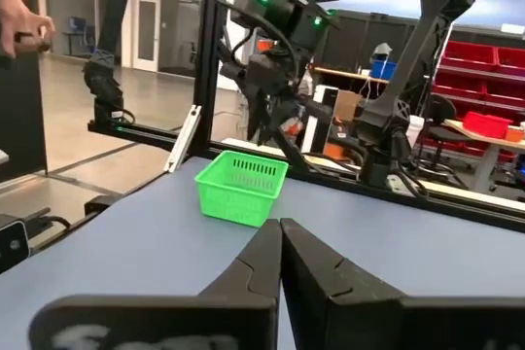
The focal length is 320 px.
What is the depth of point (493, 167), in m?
2.143
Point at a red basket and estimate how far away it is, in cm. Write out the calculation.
Pixel: (472, 56)
Opposite edges: (468, 69), (471, 43)
Apparent span = √((471 - 468)² + (69 - 43)²) = 26 px
True span ≈ 24.8 cm
Distance from the camera = focal length · true span / apparent span = 320 · 24.8 / 26 = 305.2 cm
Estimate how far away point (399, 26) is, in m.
3.172
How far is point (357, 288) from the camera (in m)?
0.060
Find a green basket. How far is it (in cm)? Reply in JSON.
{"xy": [244, 199], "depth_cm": 41.4}
